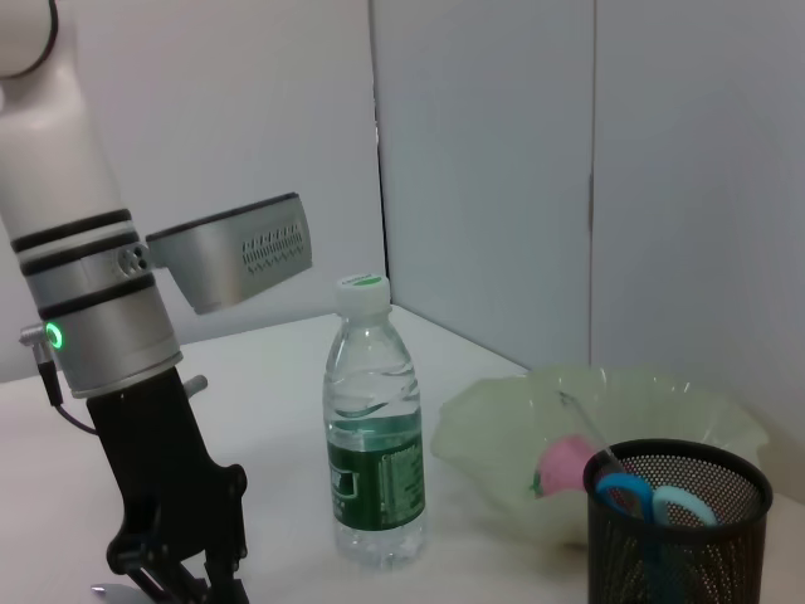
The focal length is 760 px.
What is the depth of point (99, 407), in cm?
36.0
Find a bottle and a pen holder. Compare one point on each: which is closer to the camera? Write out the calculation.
Bottle: pixel (376, 429), depth ≈ 44.3 cm
Pen holder: pixel (672, 541), depth ≈ 32.3 cm
Comparison: 32.3 < 44.3
Answer: pen holder
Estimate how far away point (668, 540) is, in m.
0.324
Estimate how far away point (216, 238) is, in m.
0.363
